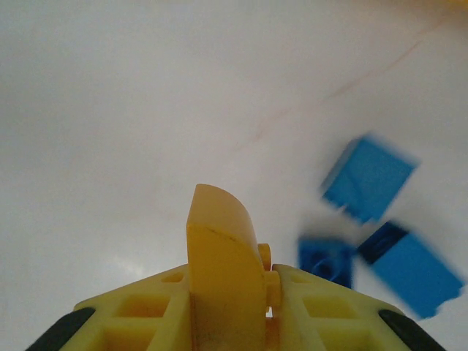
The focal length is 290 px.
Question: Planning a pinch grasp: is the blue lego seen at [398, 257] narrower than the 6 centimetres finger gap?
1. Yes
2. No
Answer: 1

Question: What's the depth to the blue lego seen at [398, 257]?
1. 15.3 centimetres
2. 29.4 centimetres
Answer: 1

